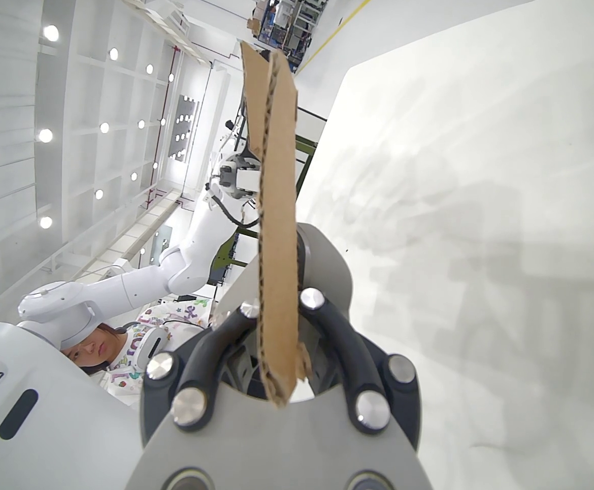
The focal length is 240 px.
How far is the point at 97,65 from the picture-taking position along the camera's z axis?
3.57m

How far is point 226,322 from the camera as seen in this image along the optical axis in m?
0.08

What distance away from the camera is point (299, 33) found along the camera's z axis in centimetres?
427.6

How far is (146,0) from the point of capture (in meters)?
3.57

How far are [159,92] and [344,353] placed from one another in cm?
726.8

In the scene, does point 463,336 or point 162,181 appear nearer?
point 463,336

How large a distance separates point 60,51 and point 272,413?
536.7cm

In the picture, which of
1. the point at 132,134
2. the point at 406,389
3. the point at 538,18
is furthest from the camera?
the point at 132,134

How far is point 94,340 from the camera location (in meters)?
0.75

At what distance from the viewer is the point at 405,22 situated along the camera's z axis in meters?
1.49

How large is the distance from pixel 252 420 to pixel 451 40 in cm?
38.3

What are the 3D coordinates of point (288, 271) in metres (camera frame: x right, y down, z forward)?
(-0.003, 0.008, 0.080)

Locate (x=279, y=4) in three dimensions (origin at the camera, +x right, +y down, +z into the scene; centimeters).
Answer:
(-30.6, -434.5, 394.5)

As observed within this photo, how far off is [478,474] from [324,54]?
14.078ft

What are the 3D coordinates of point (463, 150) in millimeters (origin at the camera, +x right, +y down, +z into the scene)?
(151, -87, 212)

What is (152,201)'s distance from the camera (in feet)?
20.06

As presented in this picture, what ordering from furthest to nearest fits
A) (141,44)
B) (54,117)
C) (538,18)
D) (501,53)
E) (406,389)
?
1. (141,44)
2. (54,117)
3. (501,53)
4. (538,18)
5. (406,389)

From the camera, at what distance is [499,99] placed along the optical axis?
7.27 inches

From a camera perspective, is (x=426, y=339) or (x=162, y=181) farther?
(x=162, y=181)

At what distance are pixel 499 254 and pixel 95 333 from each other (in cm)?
104.1

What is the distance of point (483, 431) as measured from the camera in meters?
0.15

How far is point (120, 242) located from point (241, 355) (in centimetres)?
657.0

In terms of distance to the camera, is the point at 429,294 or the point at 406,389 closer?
the point at 406,389
